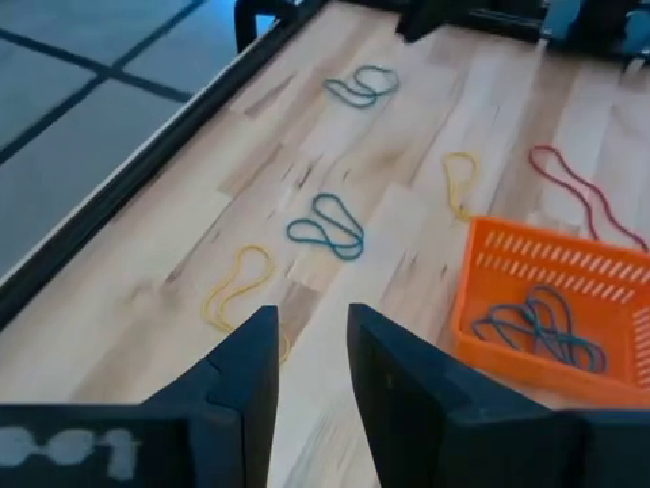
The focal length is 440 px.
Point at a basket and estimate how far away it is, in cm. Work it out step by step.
Pixel: (630, 290)
Endpoints: (569, 396), (604, 244)
Apparent size = sqrt((604 - 569)^2 + (396 - 244)^2) = 156 px
Actual size ≈ 11.6 cm
Distance from the camera = focal length * actual size / apparent size = 440 * 11.6 / 156 = 32.7 cm
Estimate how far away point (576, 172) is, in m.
0.444
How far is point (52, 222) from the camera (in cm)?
162.0
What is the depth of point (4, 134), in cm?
194.1
